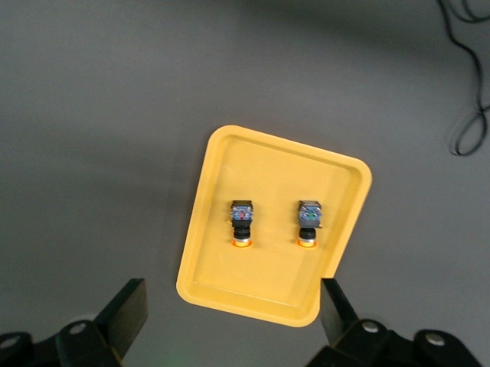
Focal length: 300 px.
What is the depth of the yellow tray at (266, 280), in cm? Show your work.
Actual size ≈ 26.5 cm
Edges: (193, 209), (344, 247)
Apparent size = √((344 - 193)² + (247 - 209)²) = 156 px
Distance from the camera = focal length × actual size / apparent size = 300 × 26.5 / 156 = 51.0 cm
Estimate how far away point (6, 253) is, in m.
0.549
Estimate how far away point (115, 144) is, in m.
0.489
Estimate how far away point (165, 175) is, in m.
0.503
